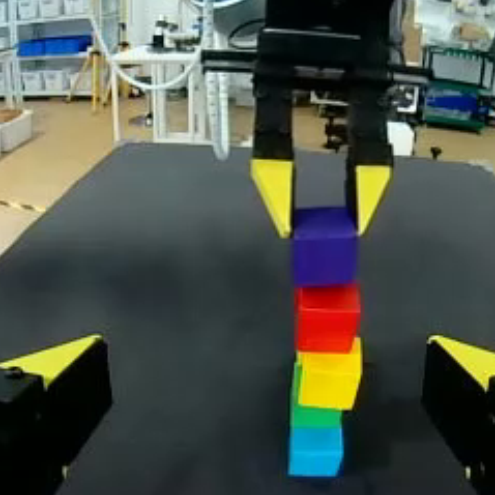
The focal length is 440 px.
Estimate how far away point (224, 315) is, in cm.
37.1
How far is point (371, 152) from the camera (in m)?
0.227
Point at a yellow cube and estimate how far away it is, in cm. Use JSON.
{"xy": [332, 375], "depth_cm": 20.8}
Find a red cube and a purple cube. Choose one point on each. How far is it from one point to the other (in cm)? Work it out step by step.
Red cube: pixel (326, 309), depth ≈ 20.8 cm
Purple cube: pixel (322, 230), depth ≈ 21.0 cm
Difference across the image ≈ 3.9 cm
Depth difference = 21.0 - 20.8 = 0.2 cm
Straight-line distance = √(difference across the image² + depth difference²) = √(3.9² + 0.2²) = 3.9 cm
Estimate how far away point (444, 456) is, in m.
0.238
